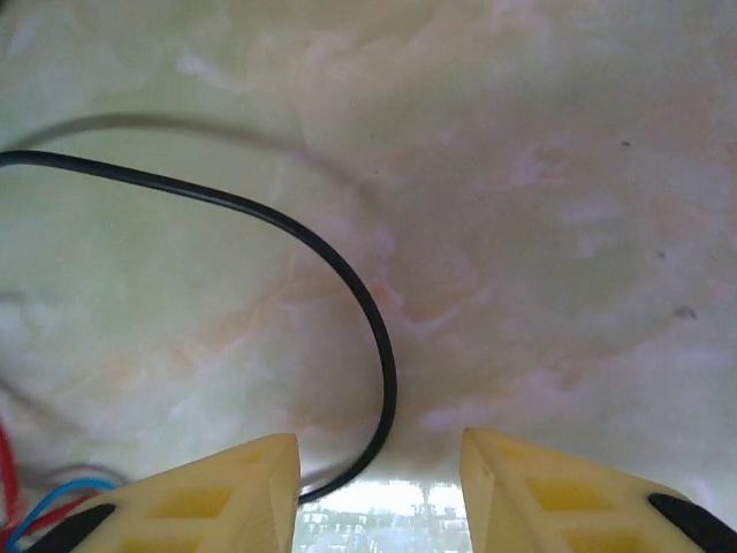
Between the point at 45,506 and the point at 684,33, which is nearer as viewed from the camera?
the point at 684,33

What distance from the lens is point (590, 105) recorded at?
0.343 feet

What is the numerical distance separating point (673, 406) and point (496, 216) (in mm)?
62

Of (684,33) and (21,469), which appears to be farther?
(21,469)

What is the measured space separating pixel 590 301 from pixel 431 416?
0.048m

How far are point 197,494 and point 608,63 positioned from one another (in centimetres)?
12.4

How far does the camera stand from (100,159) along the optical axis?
4.64 inches

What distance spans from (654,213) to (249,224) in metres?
0.098

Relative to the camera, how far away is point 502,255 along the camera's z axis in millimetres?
108

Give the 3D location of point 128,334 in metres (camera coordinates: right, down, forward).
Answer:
(-0.065, 0.015, 0.119)

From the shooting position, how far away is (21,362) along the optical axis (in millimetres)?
123

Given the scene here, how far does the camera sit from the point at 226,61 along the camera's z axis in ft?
0.371

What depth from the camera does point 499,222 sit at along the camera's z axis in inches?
4.26

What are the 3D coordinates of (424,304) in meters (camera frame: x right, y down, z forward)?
(0.013, 0.007, 0.111)

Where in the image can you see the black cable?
[347, 271]

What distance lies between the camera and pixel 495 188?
0.108m

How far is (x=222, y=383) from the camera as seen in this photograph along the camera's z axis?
117 millimetres
